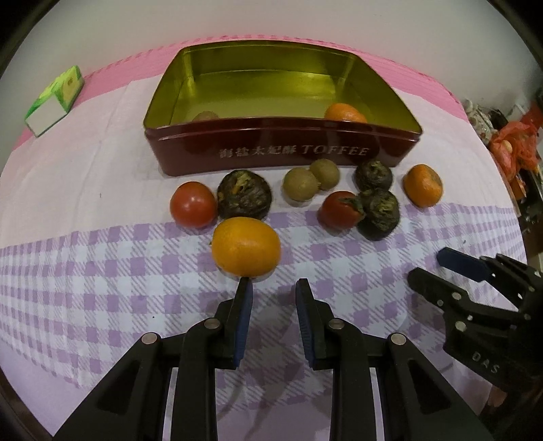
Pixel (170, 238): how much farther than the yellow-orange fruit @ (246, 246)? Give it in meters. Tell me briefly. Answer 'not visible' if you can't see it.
Estimated 0.027m.
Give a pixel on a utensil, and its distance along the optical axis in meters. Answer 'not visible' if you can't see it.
not visible
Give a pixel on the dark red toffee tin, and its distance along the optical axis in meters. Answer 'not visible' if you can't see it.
(272, 153), 0.149m
